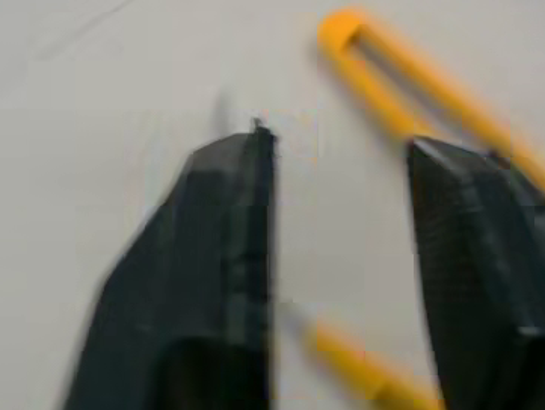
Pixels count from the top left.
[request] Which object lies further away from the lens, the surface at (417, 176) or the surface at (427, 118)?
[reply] surface at (427, 118)
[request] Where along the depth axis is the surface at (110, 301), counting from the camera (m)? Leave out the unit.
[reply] 0.065
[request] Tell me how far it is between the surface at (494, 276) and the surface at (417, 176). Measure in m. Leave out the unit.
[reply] 0.032
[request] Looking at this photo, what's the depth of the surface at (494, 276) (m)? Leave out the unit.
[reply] 0.062
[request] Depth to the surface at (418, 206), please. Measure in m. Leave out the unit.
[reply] 0.090
